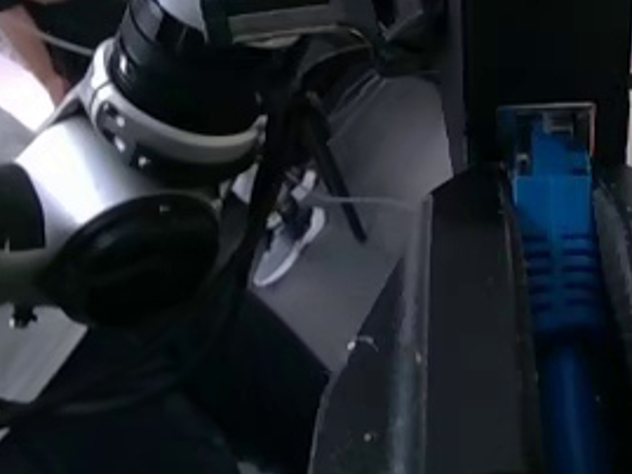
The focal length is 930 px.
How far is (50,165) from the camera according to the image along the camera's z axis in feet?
1.14

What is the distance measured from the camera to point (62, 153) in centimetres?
34.8

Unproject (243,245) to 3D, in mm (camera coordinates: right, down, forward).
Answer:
(-27, 2, 362)

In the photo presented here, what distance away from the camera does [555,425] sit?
72 millimetres

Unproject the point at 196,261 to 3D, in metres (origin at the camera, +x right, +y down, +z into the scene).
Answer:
(-0.043, 0.008, 0.354)

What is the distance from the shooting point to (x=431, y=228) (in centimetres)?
7.7

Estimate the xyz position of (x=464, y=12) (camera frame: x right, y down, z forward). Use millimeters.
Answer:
(15, -24, 95)

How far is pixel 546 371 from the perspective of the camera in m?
0.07

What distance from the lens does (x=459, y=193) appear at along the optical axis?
0.08 metres

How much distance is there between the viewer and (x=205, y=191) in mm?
351

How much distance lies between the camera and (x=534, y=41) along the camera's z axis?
9.5 centimetres

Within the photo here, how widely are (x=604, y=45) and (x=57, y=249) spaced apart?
0.900ft

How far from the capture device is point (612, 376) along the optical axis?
0.07m
